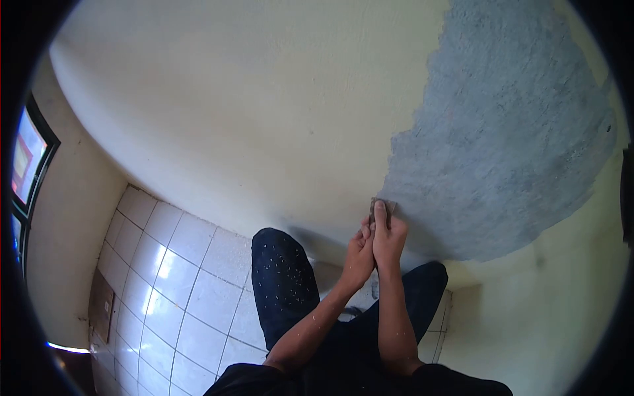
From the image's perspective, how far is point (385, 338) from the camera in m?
0.340

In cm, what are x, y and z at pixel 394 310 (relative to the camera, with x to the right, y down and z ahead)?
(14.1, 22.9, 34.4)

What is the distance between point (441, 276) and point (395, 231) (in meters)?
0.396

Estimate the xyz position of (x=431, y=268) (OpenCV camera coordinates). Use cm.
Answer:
(38.1, 25.7, 62.1)

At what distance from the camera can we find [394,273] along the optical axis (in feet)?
1.158

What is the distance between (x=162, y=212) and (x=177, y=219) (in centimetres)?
17.3

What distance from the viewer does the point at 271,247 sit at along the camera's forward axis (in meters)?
0.549

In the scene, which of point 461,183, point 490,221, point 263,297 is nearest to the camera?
point 461,183

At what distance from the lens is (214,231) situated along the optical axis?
1.129 metres

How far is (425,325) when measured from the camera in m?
0.493

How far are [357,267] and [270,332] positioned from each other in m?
0.323

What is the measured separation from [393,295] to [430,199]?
0.648 ft

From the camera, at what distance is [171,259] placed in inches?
39.53

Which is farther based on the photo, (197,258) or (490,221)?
(197,258)

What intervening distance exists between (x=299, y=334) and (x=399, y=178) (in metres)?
0.350

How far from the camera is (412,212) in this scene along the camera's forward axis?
0.393m

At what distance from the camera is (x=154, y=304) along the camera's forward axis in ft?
2.708

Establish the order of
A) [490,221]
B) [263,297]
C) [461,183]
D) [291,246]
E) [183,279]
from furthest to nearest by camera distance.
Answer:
[183,279]
[291,246]
[263,297]
[490,221]
[461,183]

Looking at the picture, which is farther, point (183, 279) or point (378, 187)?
point (183, 279)

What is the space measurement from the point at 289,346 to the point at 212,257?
3.109ft

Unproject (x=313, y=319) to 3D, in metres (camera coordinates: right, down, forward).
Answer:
(-0.022, 0.244, 0.351)

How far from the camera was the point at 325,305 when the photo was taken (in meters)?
0.361

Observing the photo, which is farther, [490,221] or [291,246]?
[291,246]
